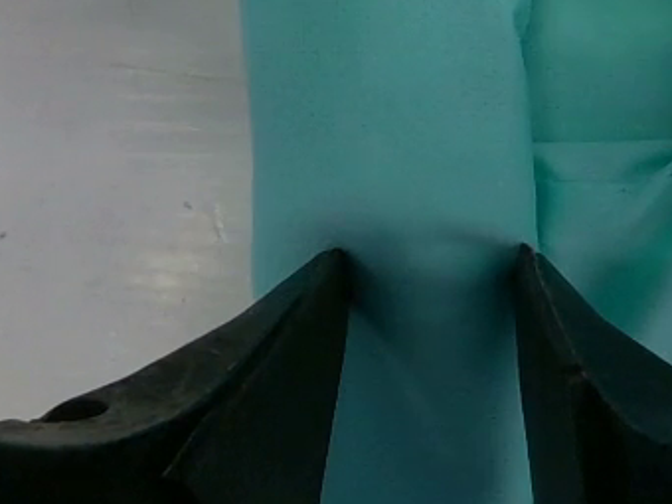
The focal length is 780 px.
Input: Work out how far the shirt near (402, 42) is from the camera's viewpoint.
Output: 0.139 m.
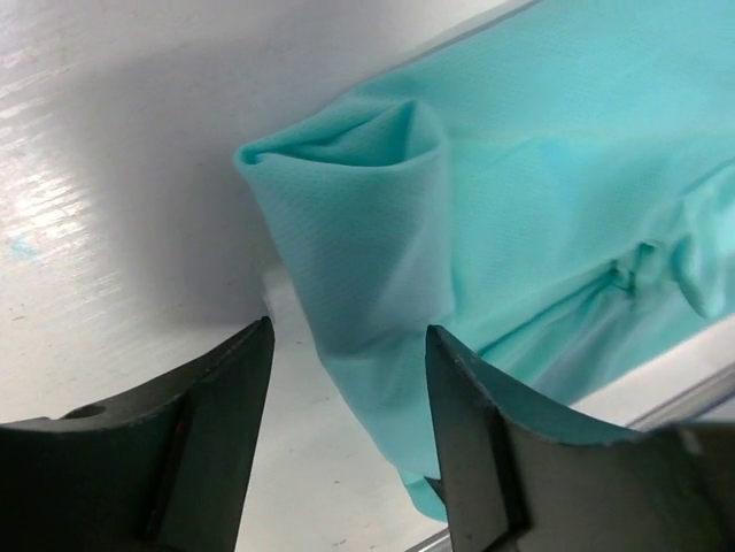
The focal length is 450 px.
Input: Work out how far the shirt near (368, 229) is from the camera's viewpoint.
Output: 0.125 m.
